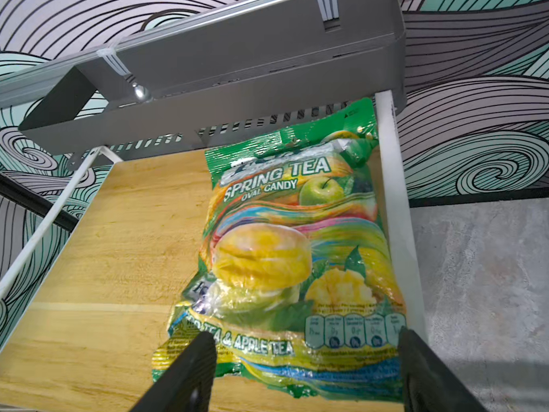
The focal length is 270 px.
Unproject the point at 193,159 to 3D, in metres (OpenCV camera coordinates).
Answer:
(-0.076, -0.043, 0.268)

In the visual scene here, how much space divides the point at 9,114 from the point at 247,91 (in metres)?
0.567

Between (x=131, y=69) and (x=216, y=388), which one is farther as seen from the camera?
(x=131, y=69)

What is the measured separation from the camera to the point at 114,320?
7.97 inches

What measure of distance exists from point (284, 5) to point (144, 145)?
0.647ft

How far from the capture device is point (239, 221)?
5.98 inches

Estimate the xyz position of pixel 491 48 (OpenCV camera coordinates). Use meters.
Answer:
(0.260, -0.177, 0.290)

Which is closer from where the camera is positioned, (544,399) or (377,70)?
(377,70)

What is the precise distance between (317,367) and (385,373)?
27 millimetres

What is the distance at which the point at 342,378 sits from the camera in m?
0.110

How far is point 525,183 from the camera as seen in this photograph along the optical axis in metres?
0.446

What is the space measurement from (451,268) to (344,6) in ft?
1.322

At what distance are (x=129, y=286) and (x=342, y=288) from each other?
165 millimetres

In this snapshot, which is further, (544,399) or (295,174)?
(544,399)

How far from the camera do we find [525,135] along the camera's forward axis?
37.7 cm

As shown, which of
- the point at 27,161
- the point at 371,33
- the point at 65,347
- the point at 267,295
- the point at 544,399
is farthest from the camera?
the point at 27,161

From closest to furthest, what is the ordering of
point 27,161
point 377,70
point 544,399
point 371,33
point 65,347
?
point 377,70
point 65,347
point 371,33
point 544,399
point 27,161

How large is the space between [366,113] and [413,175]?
371 millimetres

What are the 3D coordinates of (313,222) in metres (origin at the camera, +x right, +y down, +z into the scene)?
(0.021, 0.008, 0.138)

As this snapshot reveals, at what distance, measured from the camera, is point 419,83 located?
1.125 feet

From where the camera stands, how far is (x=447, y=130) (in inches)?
15.50

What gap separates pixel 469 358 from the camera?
1.206 feet

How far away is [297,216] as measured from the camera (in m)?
0.142
